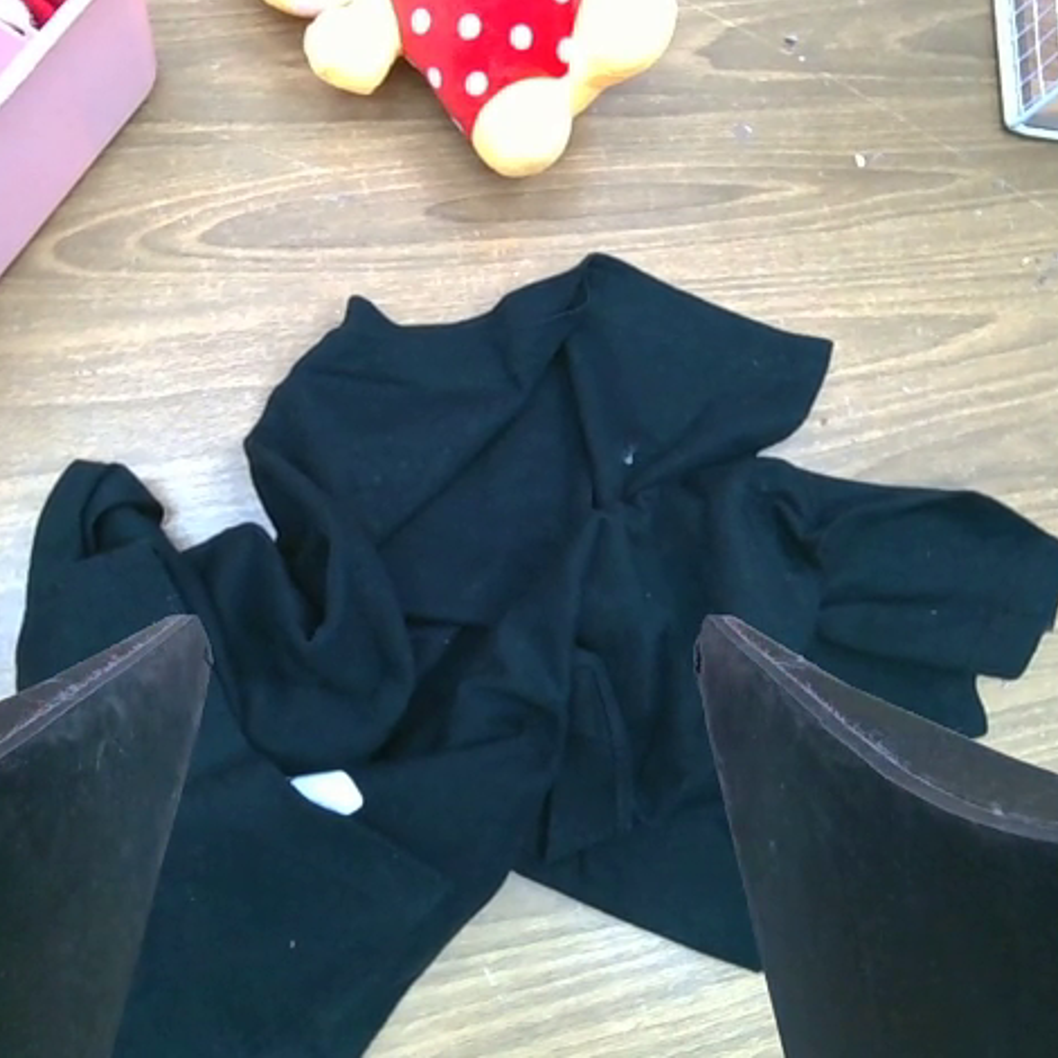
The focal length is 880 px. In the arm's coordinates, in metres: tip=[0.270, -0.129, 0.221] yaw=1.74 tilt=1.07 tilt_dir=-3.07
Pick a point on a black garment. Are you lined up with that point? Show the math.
Black garment: at (516, 496)
Spot straight below the gripper: (389, 668)
Offset right in the picture ~ 0.051 m
Offset up in the picture ~ 0.069 m
Picture right, in the arm's axes = (cos(yaw), sin(yaw)) = (cos(1.74), sin(1.74)) = (-0.168, 0.986)
Picture up, in the arm's axes = (-sin(yaw), cos(yaw)) = (-0.986, -0.168)
Move = offset right * picture right + offset up * picture up = 0.051 * (-0.168, 0.986) + 0.069 * (-0.986, -0.168) = (-0.077, 0.039) m
Goal = tip + move = (0.270, -0.129) + (-0.077, 0.039) = (0.193, -0.090) m
Distance to move = sqrt((-0.077)**2 + 0.039**2) = 0.086 m
Lined up (within 0.02 m)? 0.086 >= 0.02, so no
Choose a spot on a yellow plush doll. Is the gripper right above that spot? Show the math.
Yellow plush doll: at (516, 55)
Spot straight below the gripper: (389, 668)
Offset right in the picture ~ 0.045 m
Offset up in the picture ~ 0.232 m
Picture right, in the arm's axes = (cos(yaw), sin(yaw)) = (cos(1.74), sin(1.74)) = (-0.168, 0.986)
Picture up, in the arm's axes = (-sin(yaw), cos(yaw)) = (-0.986, -0.168)
Move = offset right * picture right + offset up * picture up = 0.045 * (-0.168, 0.986) + 0.232 * (-0.986, -0.168) = (-0.236, 0.005) m
Goal = tip + move = (0.270, -0.129) + (-0.236, 0.005) = (0.034, -0.124) m
Distance to move = sqrt((-0.236)**2 + 0.005**2) = 0.236 m
Lined up (within 0.02 m)? 0.236 >= 0.02, so no
